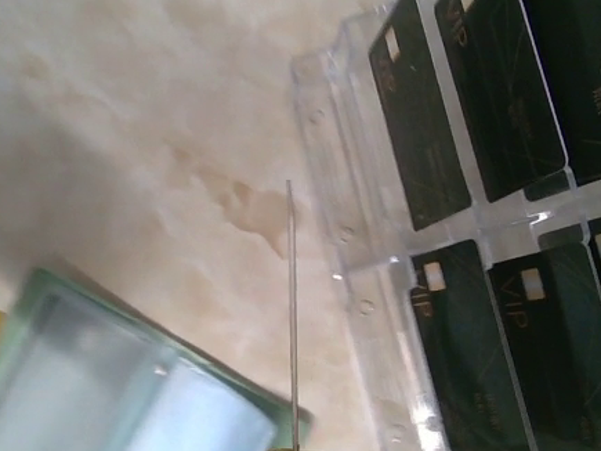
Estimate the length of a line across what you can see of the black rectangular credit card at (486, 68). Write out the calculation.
True size: about 3.0 cm
Edges: (454, 78), (535, 54)
Apparent size = sqrt((535 - 454)^2 + (78 - 54)^2) = 84 px
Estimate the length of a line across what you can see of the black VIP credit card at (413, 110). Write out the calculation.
True size: about 8.4 cm
Edges: (388, 18), (443, 218)
Apparent size = sqrt((443 - 388)^2 + (218 - 18)^2) = 207 px
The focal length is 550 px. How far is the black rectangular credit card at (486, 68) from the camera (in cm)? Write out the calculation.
Depth = focal length * true size / apparent size = 550 * 3.0 / 84 = 19.6 cm
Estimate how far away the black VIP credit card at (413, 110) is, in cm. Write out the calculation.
Depth = focal length * true size / apparent size = 550 * 8.4 / 207 = 22.3 cm
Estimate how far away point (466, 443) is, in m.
0.219
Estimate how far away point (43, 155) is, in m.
0.285
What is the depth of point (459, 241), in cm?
20.9
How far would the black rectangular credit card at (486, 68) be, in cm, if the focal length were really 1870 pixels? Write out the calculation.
Depth = focal length * true size / apparent size = 1870 * 3.0 / 84 = 66.8 cm
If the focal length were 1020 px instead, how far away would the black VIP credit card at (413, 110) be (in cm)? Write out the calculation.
Depth = focal length * true size / apparent size = 1020 * 8.4 / 207 = 41.4 cm
